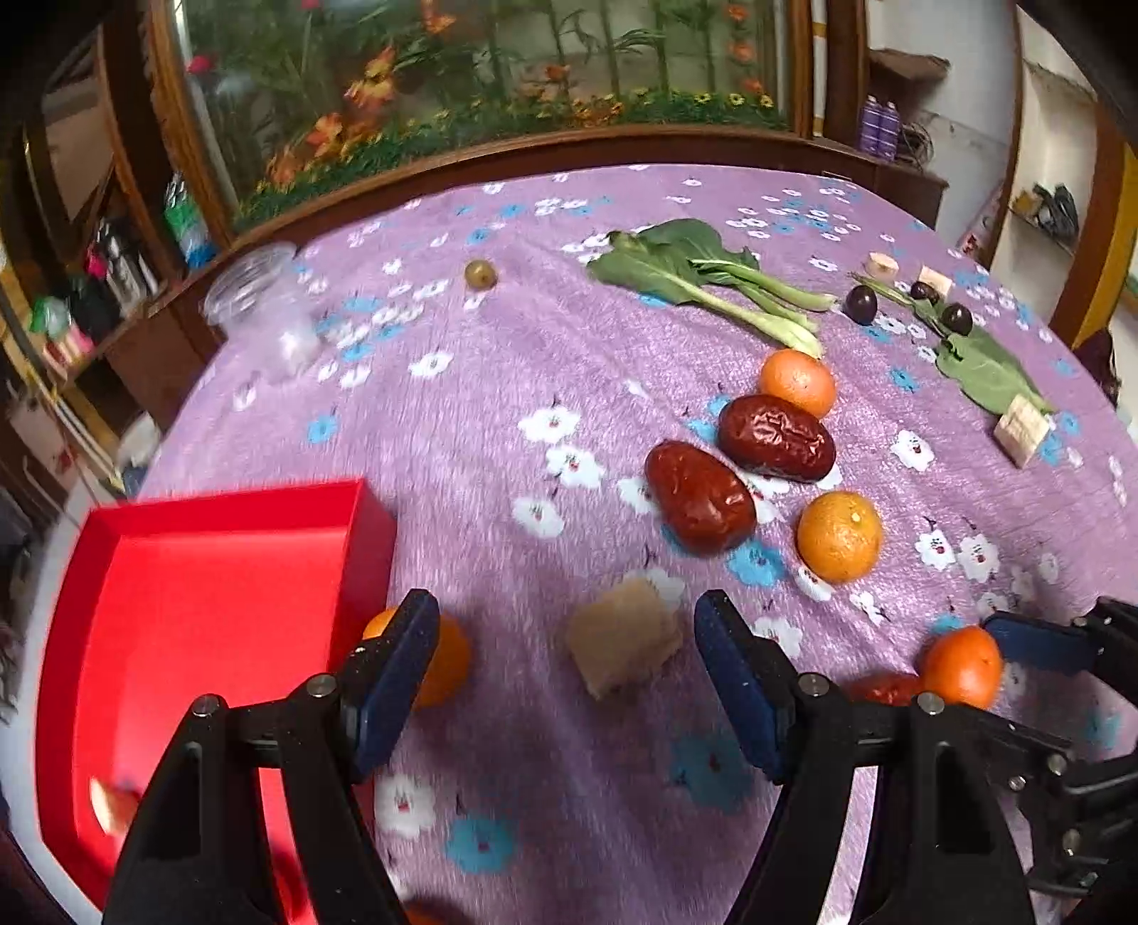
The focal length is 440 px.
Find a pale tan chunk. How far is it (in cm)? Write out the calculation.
Position in the image: (624, 646)
Endpoints: (577, 666), (669, 608)
Apparent span = √((669 − 577)² + (666 − 608)²) = 109 px
Physical span ≈ 3.1 cm
Distance from the camera = focal length × physical span ÷ apparent span = 440 × 3.1 ÷ 109 = 12.5 cm
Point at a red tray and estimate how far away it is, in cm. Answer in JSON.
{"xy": [214, 563], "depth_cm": 16.5}
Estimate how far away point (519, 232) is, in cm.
35.8
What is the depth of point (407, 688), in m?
0.086
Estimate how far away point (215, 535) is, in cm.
17.3
